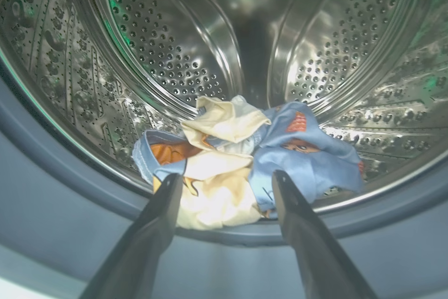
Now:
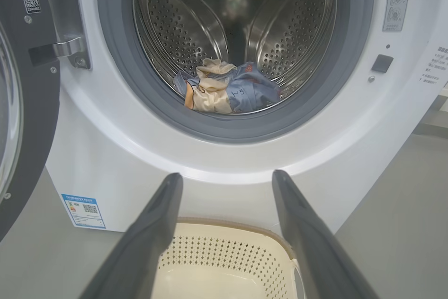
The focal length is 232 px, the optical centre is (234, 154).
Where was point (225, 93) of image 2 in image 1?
[248, 188]
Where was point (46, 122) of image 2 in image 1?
out of view
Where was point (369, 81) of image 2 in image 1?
out of view
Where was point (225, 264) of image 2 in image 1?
out of view
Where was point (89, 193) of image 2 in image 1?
out of view
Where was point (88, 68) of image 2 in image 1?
out of view
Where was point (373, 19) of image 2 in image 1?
out of view
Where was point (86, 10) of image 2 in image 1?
out of view
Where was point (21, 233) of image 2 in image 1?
out of view
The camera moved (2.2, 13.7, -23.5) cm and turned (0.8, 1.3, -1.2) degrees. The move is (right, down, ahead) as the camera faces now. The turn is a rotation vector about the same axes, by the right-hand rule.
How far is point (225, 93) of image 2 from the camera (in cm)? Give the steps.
In image 1: (248, 188)
Lens distortion: small
Corrected for the turn = (248, 188) rotated by (-0.8, -1.3, 1.2) degrees = (242, 192)
Shift in y = 192 - 93 = 99 px
Pixels from centre = 192 - 154 = 38 px
Depth = (focal length · move down - pixels from centre · move ahead) / shift = (232 · 13.7 - 38 · (-23.5)) / 99 = (3178.4 - (-893)) / 99 = 4071.4 / 99 = 41.1 cm
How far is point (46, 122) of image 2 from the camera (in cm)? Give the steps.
In image 1: out of view, so can't triangulate
Depth by eye ≈ 26.4 cm
